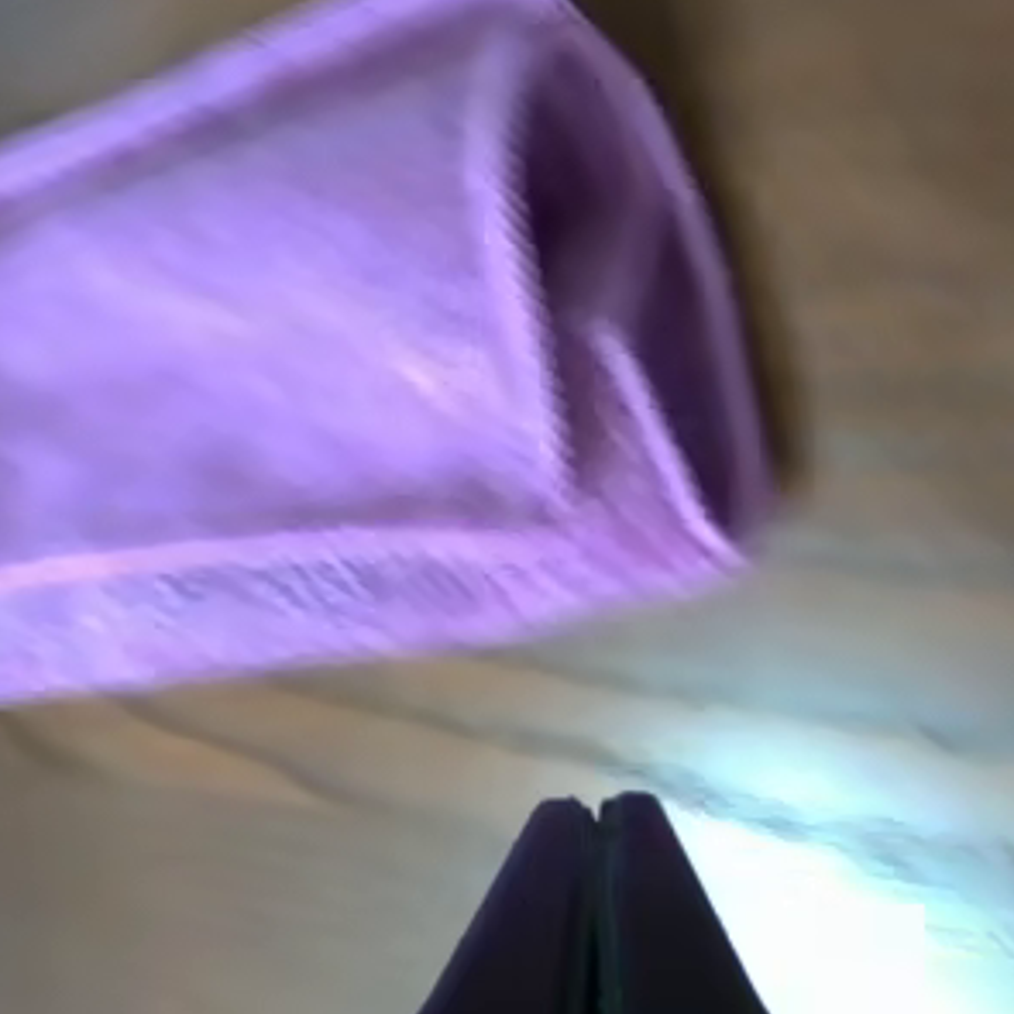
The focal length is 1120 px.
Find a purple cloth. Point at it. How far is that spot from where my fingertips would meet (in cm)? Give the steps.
Where the fingertips would meet: at (581, 882), depth ≈ 9.5 cm
Purple cloth: at (256, 386), depth ≈ 20.3 cm
Ahead = object depth - fingertip depth = 20.3 - 9.5 = 10.8 cm
Right of the fingertips ≈ -6.0 cm
Down from the fingertips ≈ -5.1 cm
Total distance = √(ahead² + right² + down²) = √(10.8² + (-6.0)² + (-5.1)²) = 13.4 cm
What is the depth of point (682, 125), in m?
0.175
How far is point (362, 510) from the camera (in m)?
0.196
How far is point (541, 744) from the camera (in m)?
0.198
